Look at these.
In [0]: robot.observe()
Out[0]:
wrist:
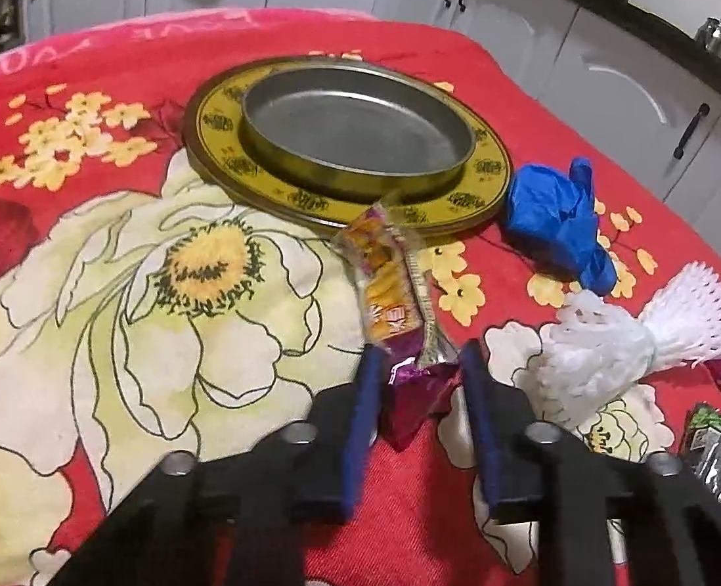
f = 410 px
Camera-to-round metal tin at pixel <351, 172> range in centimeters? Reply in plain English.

I'd say 17.5 cm.

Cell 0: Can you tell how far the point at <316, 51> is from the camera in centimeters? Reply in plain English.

It's 29.8 cm away.

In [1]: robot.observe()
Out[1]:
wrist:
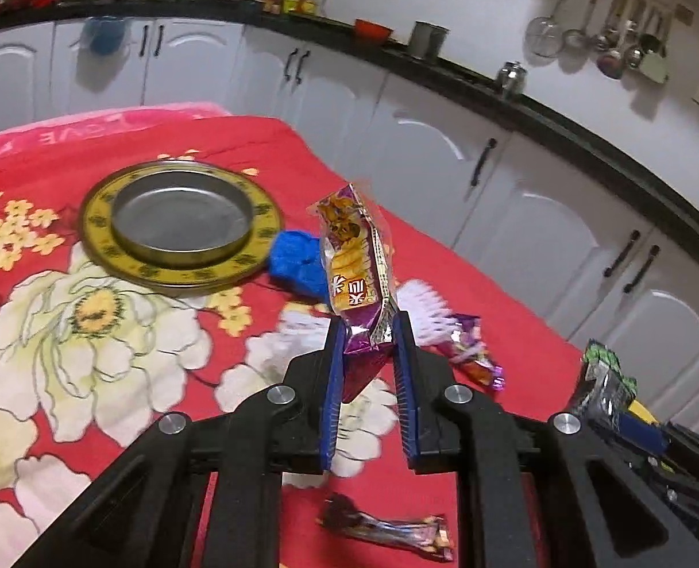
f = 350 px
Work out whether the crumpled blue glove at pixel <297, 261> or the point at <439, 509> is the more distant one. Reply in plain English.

Looks like the crumpled blue glove at pixel <297, 261>.

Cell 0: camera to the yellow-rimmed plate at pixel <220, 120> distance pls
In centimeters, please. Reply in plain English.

19.7 cm from the camera.

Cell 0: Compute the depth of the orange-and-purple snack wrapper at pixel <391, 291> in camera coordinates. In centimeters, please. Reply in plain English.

I'd estimate 13.5 cm.

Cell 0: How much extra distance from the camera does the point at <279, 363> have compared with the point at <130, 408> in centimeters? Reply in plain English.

by 2.3 cm

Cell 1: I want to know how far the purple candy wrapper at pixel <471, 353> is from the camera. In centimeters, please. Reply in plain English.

27.0 cm from the camera.

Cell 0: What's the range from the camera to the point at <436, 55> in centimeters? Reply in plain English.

Roughly 34.0 cm.

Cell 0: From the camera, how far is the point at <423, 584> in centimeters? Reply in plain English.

The point at <423, 584> sits about 9.3 cm away.

